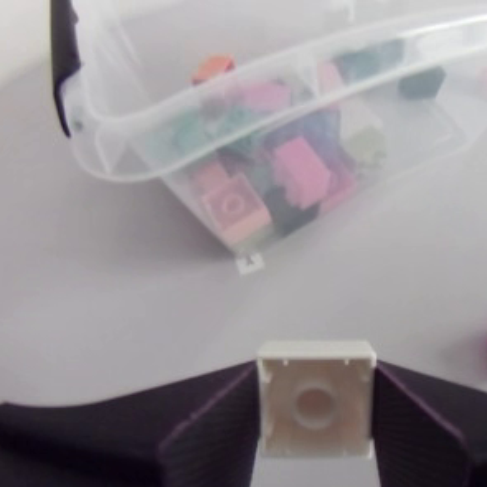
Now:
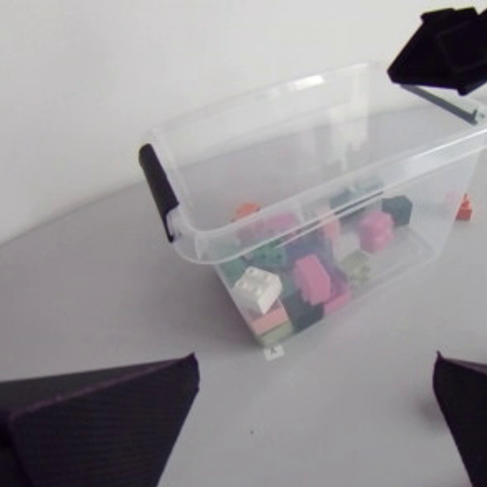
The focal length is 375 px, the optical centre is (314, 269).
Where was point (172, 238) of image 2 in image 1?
[68, 131]
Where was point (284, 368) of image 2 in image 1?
[263, 285]
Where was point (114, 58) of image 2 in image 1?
out of view
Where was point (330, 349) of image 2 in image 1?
[326, 260]
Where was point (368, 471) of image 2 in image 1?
hidden
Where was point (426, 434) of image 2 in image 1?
hidden
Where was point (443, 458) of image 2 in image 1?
hidden
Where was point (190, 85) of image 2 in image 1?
out of view
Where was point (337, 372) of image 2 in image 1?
[334, 294]
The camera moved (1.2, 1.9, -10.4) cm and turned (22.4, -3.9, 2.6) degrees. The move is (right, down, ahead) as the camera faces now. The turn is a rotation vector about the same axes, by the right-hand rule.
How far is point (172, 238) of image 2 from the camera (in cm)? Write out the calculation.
Same point in image 1: (68, 131)
Lens distortion: too large to triangulate
Depth: about 21.7 cm
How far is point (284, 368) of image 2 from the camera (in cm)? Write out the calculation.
Same point in image 1: (263, 285)
Lens distortion: small
Corrected for the turn = (263, 285) rotated by (-22.4, 3.9, -2.6) degrees = (290, 444)
Parallax in y = 444 - 368 = 76 px
Pixels from centre = 444 - 269 = 175 px
Depth = (focal length * move down - pixels from centre * move ahead) / parallax = (375 * 1.9 - 175 * (-10.4)) / 76 = (712.5 - (-1820)) / 76 = 2532.5 / 76 = 33.3 cm
